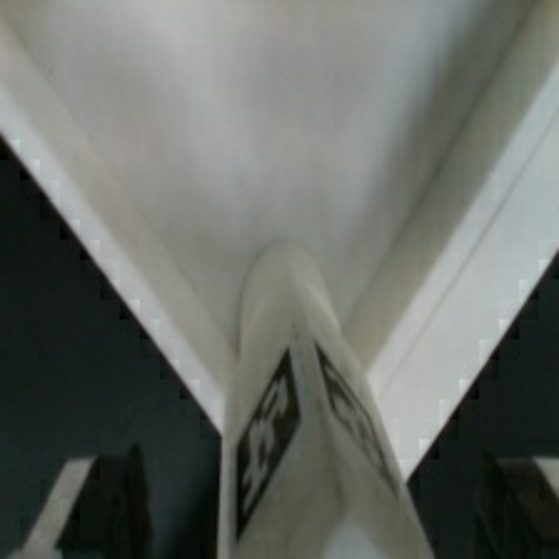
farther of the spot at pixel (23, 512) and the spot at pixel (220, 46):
the spot at pixel (23, 512)
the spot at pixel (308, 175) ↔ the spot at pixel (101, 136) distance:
7.0 centimeters
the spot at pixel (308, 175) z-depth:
14.1 centimeters
